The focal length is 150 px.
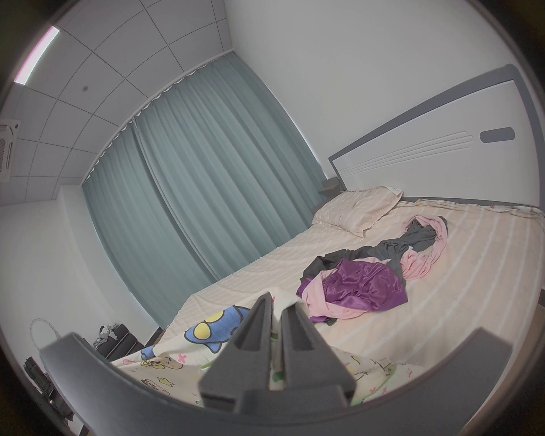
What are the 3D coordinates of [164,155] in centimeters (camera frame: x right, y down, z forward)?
(-129.7, -75.4, 144.4)

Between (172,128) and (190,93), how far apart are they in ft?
1.744

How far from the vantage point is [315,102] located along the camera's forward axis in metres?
0.962

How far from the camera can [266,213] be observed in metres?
1.609

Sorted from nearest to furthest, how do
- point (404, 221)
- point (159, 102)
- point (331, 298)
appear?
point (331, 298), point (404, 221), point (159, 102)

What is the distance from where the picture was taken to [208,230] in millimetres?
1585

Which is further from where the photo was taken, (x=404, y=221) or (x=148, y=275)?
(x=148, y=275)

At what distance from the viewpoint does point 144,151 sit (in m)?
1.413

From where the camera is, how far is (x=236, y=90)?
141.6cm

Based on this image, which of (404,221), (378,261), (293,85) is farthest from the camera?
(293,85)

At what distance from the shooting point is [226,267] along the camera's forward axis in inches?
64.81

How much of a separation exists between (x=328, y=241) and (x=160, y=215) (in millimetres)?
1838

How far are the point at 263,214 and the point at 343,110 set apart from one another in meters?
1.212

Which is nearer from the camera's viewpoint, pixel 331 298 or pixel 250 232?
pixel 331 298

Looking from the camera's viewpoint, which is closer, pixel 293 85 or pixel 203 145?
pixel 293 85

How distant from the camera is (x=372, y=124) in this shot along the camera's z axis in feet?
2.102

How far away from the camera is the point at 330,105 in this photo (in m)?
0.848

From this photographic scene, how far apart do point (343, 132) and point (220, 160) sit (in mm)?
1239

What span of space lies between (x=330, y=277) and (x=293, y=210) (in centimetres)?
119.3

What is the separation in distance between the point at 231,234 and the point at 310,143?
1341 millimetres

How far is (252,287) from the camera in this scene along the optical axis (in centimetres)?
90.1

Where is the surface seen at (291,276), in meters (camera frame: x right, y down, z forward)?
(0.111, 0.321, 0.780)

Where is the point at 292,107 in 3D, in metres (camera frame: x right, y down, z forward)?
(0.218, -1.151, 1.308)
